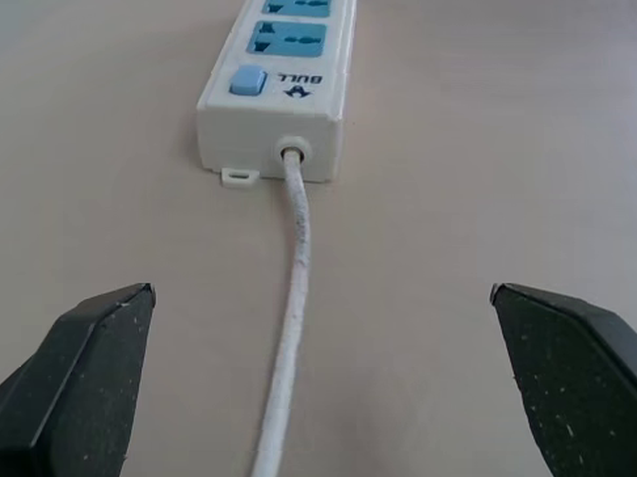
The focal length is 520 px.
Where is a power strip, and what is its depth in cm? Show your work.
Pixel: (274, 95)
Opposite edges: (217, 64), (347, 77)
Apparent size = √((347 - 217)² + (77 - 64)²) = 131 px
Physical size ≈ 5.3 cm
Distance = focal length × physical size / apparent size = 520 × 5.3 / 131 = 21.0 cm
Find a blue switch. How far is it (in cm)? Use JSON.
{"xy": [250, 77], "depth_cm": 19.6}
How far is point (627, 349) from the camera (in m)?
0.069
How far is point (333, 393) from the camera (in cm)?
14.7
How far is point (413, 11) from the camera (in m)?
0.320
